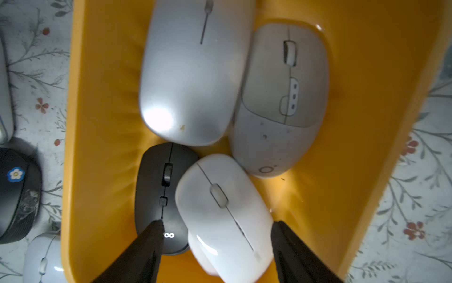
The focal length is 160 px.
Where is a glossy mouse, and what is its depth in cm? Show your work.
Location: (200, 32)
Endpoints: (143, 58), (242, 76)
Size in pixels = √((242 - 143)² + (76 - 58)²) = 101 px
Physical size ≈ 5.6 cm
Depth = focal length · physical size / size in pixels = 160 · 5.6 / 101 = 8.9 cm
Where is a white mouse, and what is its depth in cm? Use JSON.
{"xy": [281, 107], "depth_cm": 10.2}
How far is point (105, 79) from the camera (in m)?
0.096
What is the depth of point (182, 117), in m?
0.093
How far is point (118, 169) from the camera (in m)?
0.128
